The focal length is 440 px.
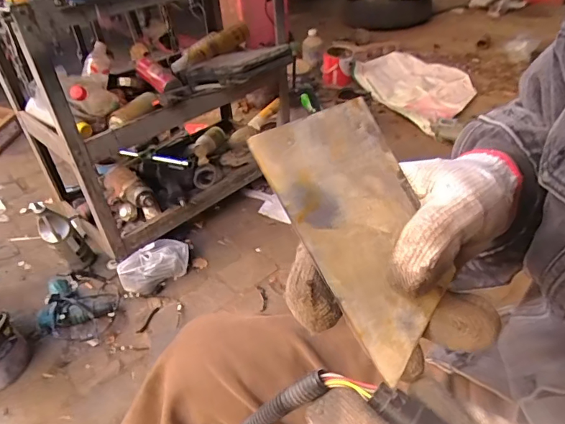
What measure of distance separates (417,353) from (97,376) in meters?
0.964

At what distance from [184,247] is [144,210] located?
14.7 centimetres

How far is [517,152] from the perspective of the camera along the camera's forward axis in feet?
1.061

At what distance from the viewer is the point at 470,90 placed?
6.942ft

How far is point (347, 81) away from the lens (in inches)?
90.19

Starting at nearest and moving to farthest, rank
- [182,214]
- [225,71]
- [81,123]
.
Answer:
1. [81,123]
2. [225,71]
3. [182,214]

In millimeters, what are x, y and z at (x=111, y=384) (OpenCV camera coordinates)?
(-376, 379, 967)

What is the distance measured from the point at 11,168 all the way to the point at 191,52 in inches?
32.72

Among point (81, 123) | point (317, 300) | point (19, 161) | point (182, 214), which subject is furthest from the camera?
point (19, 161)

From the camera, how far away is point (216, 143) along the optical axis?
4.805ft

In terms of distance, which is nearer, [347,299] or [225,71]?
[347,299]

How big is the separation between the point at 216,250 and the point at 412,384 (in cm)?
113.4

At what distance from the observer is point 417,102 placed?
2032 millimetres

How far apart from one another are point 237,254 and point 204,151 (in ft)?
1.250

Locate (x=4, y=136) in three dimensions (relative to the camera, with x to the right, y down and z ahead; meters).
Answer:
(-1.046, -0.285, 1.653)

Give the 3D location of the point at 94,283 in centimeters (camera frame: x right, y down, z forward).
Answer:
(-50.7, 19.3, 118.5)

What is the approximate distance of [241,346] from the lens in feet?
1.570

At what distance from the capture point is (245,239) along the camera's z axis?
4.316 feet

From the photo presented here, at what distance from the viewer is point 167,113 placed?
1.060 metres

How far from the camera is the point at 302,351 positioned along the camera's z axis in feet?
1.581

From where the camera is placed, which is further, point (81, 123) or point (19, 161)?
point (19, 161)

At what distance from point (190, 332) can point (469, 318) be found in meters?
0.378
